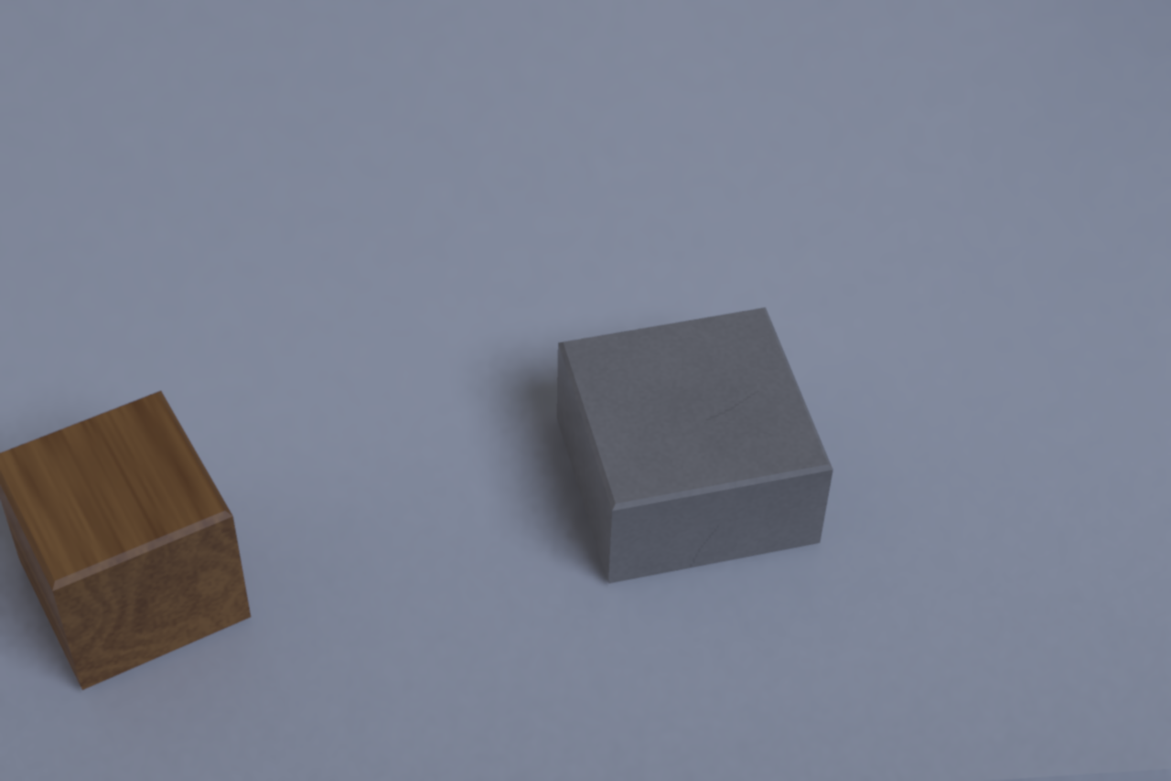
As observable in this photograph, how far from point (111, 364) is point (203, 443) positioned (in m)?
0.024

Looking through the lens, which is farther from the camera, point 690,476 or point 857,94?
point 857,94

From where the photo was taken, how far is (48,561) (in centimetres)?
28.1

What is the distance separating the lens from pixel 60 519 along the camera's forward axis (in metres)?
0.286

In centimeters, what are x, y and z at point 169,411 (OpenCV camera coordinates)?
(-6.0, 0.3, 29.9)

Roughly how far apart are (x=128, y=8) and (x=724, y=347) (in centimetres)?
15.1

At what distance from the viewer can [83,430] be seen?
0.296 meters

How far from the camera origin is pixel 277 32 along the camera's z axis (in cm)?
39.5

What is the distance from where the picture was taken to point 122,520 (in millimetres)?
286

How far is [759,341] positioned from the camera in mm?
320

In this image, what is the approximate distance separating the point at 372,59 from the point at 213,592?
0.429 feet

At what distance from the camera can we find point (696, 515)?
0.304 meters

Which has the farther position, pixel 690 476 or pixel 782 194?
pixel 782 194

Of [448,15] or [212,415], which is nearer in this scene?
[212,415]

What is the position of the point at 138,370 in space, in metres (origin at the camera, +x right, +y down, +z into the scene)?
(-0.073, -0.003, 0.339)

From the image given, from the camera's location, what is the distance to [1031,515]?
0.323 meters

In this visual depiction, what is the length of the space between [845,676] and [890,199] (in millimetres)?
101

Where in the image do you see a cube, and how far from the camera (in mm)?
[123, 538], 284 mm
